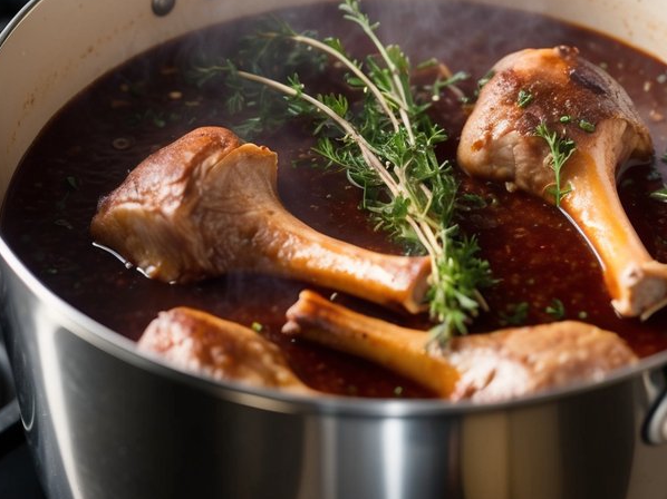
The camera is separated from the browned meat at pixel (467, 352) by 30.1 inches.
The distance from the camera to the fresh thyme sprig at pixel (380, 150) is 34.2 inches.
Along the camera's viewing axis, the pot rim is 26.8 inches out.
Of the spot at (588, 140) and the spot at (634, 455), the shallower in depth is the spot at (634, 455).
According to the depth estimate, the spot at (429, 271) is 31.4 inches from the camera.
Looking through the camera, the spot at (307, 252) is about 32.2 inches away.
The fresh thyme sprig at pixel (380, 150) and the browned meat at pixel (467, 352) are 4.8 inches apart.
